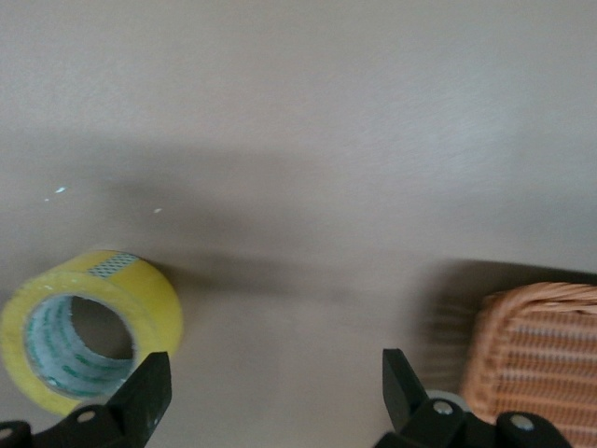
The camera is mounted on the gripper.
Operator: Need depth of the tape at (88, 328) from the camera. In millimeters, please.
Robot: 277 millimeters
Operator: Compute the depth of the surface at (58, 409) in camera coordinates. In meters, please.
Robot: 0.237 meters
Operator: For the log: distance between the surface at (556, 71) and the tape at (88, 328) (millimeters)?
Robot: 384 millimeters
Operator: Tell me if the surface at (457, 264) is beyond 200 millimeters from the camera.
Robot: yes
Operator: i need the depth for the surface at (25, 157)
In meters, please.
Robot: 0.252 meters
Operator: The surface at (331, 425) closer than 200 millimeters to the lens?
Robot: no
